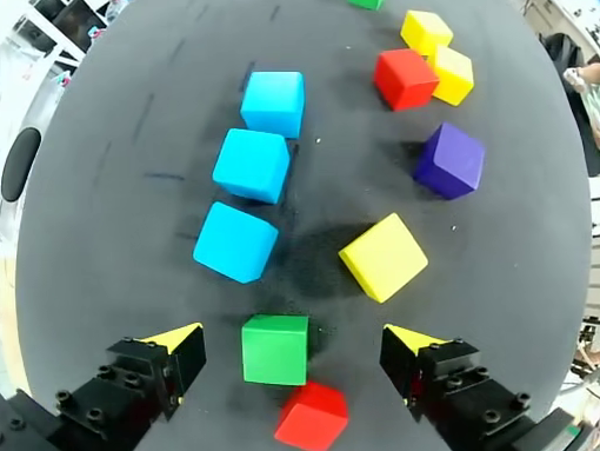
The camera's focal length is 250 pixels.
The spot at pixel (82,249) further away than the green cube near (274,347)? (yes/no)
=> Yes
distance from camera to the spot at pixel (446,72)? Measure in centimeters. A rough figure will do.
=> 12 cm
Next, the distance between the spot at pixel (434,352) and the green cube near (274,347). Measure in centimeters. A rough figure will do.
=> 7 cm
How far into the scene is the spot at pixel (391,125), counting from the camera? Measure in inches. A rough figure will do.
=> 6 in
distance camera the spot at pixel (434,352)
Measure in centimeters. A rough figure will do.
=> 7 cm
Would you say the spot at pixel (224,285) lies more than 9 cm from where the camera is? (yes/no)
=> Yes
